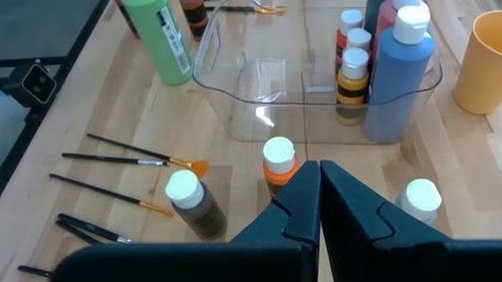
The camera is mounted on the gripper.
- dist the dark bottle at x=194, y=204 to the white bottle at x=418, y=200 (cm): 18
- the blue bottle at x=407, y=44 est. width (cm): 4
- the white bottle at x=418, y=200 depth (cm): 24
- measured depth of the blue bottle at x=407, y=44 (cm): 28
